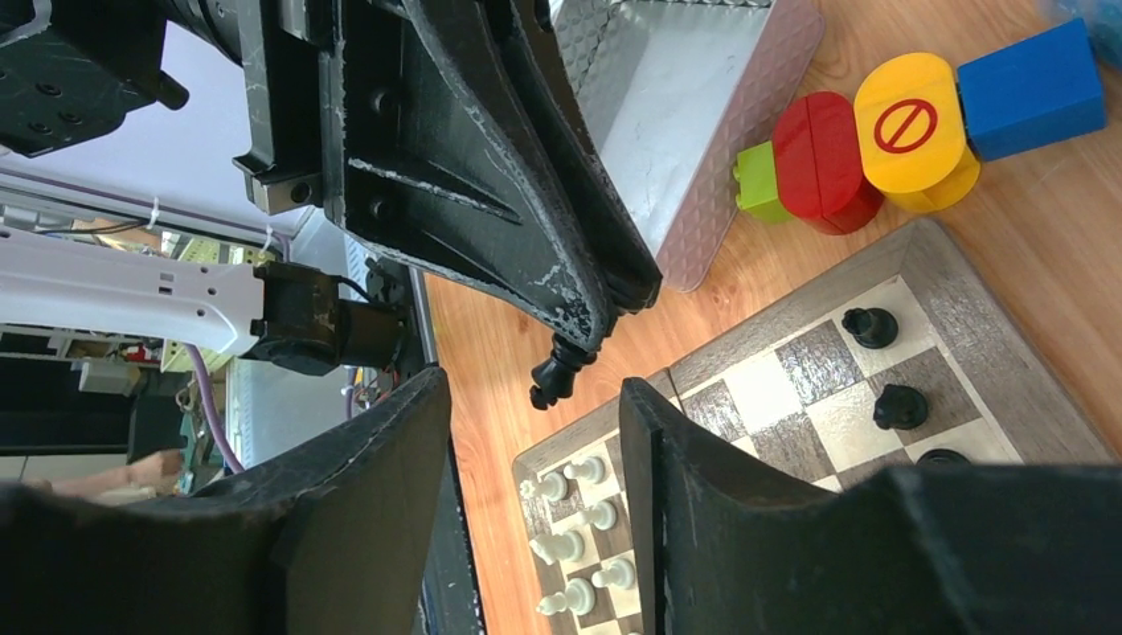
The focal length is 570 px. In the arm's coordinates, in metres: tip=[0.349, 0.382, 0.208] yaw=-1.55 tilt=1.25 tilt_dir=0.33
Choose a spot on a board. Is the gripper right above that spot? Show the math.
Board: pixel (781, 384)
Going straight down, the gripper lands at: (545, 384)
Offset right in the image ≈ 0.000 m
Offset up in the image ≈ 0.016 m
Image right, in the arm's axes = (cos(yaw), sin(yaw)) = (cos(-1.55), sin(-1.55)) = (0.021, -1.000)
Image up, in the arm's axes = (-sin(yaw), cos(yaw)) = (1.000, 0.021)
Move = offset right · image right + offset up · image up = 0.000 · (0.021, -1.000) + 0.016 · (1.000, 0.021) = (0.016, 0.000) m
Target = tip + move = (0.349, 0.382) + (0.016, 0.000) = (0.365, 0.382) m
Distance to move = √(0.016² + 0.000²) = 0.016 m
Lined up (within 0.02 m)? 0.016 < 0.02, so yes
